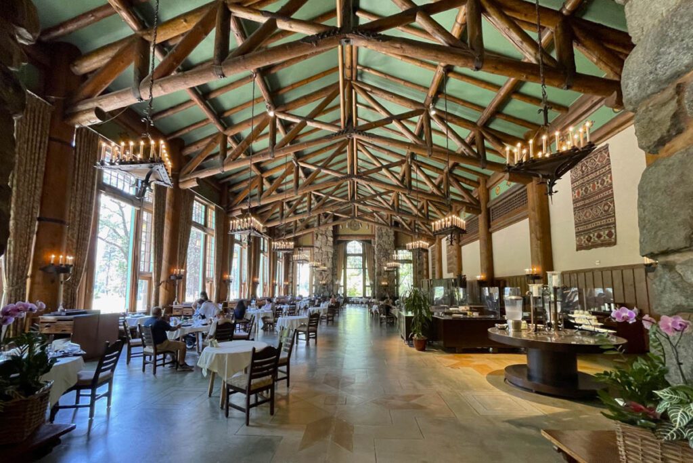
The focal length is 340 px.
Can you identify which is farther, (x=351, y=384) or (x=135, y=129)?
(x=135, y=129)

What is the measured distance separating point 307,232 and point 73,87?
1587 cm

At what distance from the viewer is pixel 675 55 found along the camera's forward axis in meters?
1.07

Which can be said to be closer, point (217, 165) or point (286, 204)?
point (217, 165)

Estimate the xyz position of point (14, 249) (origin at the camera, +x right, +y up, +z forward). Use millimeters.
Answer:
(-4756, -262, 4926)

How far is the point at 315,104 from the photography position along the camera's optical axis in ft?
32.7

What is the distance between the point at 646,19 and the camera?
1.21 m

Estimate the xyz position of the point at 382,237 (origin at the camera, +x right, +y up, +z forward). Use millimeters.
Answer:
(2276, -383, 21609)

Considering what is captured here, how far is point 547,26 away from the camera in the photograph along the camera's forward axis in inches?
202

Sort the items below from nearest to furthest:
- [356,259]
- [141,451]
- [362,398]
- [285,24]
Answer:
1. [141,451]
2. [362,398]
3. [285,24]
4. [356,259]

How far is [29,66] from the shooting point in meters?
5.32

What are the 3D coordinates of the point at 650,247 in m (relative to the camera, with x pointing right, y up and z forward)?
(1.02, -0.05, 1.16)

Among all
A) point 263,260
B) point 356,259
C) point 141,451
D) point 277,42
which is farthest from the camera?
point 356,259

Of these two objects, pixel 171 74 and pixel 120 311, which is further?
pixel 120 311

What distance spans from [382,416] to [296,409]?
3.08ft

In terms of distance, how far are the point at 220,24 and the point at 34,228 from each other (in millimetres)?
4172

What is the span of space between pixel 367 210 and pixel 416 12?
53.7ft

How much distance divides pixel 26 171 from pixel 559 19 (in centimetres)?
806

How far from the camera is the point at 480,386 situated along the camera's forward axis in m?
4.58

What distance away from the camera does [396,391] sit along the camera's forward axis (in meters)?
4.33

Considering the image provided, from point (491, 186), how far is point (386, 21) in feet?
26.3

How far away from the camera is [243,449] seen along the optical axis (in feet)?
9.22

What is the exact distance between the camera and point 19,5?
1.50 meters
